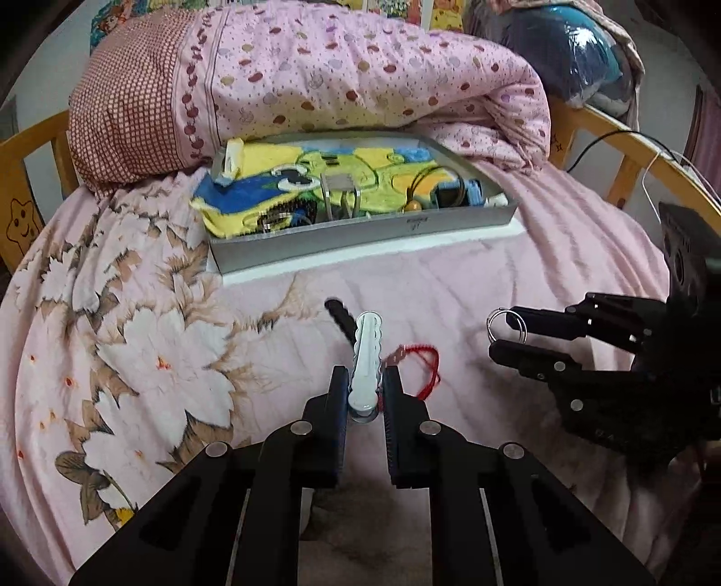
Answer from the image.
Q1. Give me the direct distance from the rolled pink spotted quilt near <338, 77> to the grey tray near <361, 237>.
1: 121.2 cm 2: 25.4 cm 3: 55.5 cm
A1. 2: 25.4 cm

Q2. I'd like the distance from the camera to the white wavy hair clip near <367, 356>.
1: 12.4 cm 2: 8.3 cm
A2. 1: 12.4 cm

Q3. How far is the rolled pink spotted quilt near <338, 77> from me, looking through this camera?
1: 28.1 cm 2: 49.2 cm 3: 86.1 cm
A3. 1: 28.1 cm

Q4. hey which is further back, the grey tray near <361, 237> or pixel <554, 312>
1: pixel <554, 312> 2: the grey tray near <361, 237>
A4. 2: the grey tray near <361, 237>

